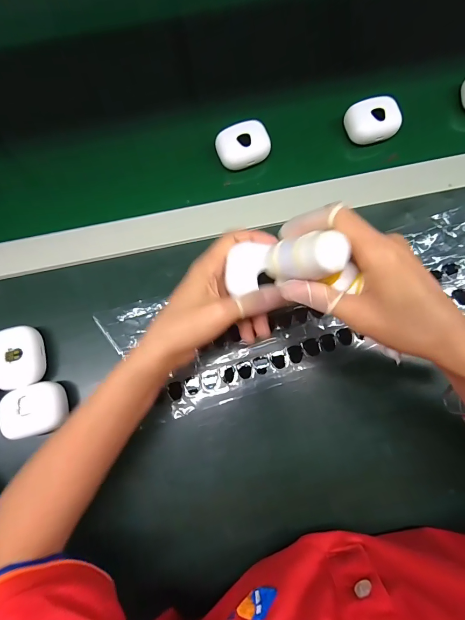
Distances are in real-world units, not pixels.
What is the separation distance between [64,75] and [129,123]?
0.175 m

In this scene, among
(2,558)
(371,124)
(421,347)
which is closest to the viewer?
(421,347)

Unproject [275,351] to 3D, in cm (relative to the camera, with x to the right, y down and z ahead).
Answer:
(4.4, 4.2, 32.7)

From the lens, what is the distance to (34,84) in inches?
27.59

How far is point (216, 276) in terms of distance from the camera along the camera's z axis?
0.784 ft

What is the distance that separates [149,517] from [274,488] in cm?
11.6

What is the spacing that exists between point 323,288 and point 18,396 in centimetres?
29.0

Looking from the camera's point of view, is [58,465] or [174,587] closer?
[58,465]

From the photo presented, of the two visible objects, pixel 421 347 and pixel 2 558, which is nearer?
pixel 421 347

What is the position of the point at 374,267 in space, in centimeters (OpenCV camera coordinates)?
(8.3, -2.5, 18.6)

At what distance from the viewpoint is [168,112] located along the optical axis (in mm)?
891

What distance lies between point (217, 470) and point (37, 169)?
81.4cm

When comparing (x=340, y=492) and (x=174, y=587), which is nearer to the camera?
(x=174, y=587)

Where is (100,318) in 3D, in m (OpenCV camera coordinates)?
(-0.138, 0.009, 0.334)

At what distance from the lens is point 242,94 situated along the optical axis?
0.862m

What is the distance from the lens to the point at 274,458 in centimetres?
30.9

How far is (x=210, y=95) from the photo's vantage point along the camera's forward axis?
0.877 m

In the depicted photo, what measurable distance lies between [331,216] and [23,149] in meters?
0.824

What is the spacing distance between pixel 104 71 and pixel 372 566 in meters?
1.023

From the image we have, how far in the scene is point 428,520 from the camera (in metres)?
0.284

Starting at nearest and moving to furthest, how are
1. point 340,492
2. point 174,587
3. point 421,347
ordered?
point 421,347 < point 174,587 < point 340,492

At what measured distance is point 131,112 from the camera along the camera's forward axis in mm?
857

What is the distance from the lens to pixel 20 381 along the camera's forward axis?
12.13 inches
